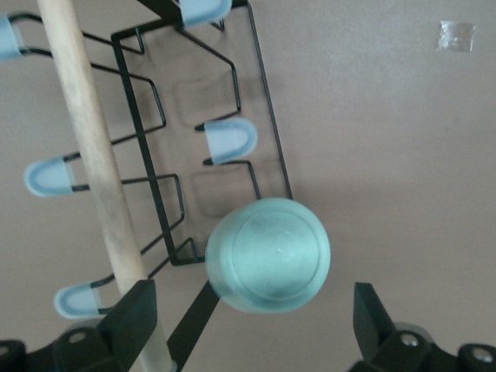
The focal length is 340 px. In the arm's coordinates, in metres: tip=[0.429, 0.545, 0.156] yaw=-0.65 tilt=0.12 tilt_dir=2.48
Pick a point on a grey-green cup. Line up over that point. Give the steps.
Grey-green cup: at (267, 255)
Where the gripper would land: (270, 258)
Error right in the picture: about -0.002 m
Error up in the picture: about 0.001 m
Picture right, in the arm's axes = (cos(yaw), sin(yaw)) = (cos(-0.65), sin(-0.65)) = (0.796, -0.605)
Picture up, in the arm's axes = (-sin(yaw), cos(yaw)) = (0.605, 0.796)
Move = error right * picture right + error up * picture up = -0.002 * (0.796, -0.605) + 0.001 * (0.605, 0.796) = (-0.001, 0.002) m
Target = tip + move = (0.429, 0.545) + (-0.001, 0.002) = (0.428, 0.547) m
Distance to move = sqrt((-0.001)^2 + 0.002^2) = 0.002 m
Lined up to begin with (within 0.02 m)? 0.002 < 0.02, so yes
